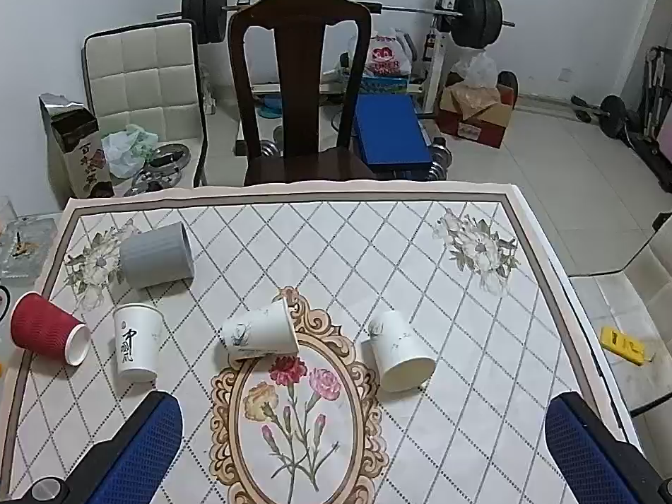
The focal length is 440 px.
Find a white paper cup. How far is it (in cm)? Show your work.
Location: (258, 333)
Edge pixels: (251, 311), (263, 355)
Apparent size = √((263 - 251)² + (355 - 311)²) = 46 px
Real size ≈ 5.8 cm
Depth = focal length · real size / apparent size = 440 · 5.8 / 46 = 55.5 cm
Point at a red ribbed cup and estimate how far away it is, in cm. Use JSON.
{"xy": [42, 327], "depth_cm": 47.5}
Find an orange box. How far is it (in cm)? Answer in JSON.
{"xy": [486, 126], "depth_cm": 219.6}
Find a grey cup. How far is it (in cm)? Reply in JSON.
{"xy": [152, 257], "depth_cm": 57.1}
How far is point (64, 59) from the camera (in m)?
0.997
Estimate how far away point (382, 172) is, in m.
1.727
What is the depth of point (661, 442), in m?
1.184
